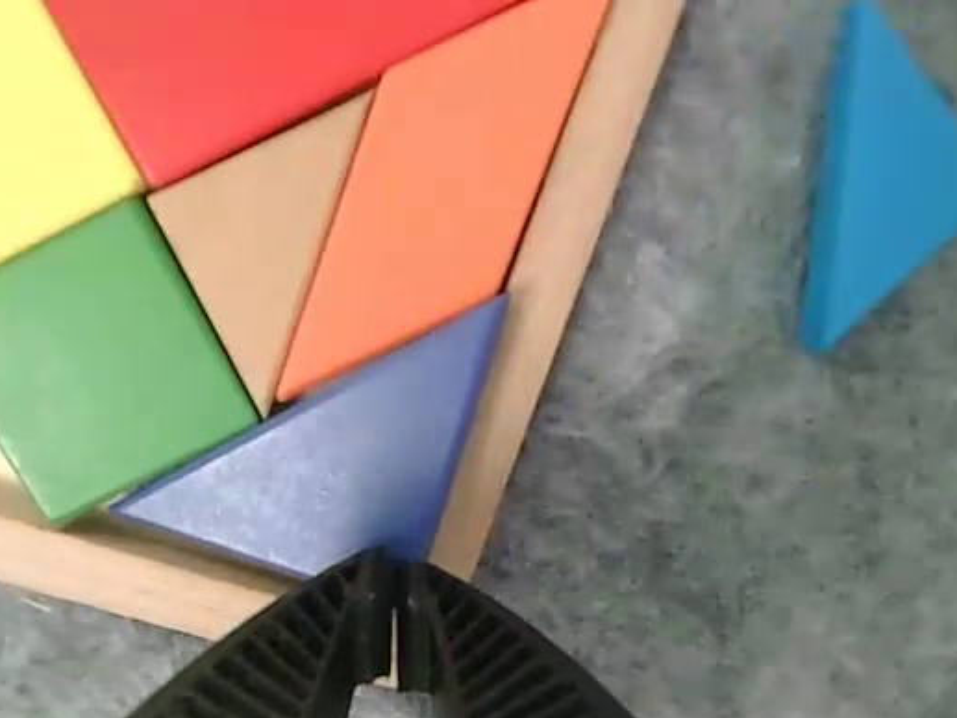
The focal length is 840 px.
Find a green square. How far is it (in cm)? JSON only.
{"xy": [86, 354], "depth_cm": 12.0}
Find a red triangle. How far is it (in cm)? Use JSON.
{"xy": [252, 56], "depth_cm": 11.2}
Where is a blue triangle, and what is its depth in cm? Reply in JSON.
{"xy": [889, 167], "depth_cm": 11.8}
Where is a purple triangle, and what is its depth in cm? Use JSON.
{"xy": [334, 472], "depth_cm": 12.4}
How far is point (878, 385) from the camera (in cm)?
13.3
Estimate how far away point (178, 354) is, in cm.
12.0
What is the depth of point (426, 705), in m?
0.143
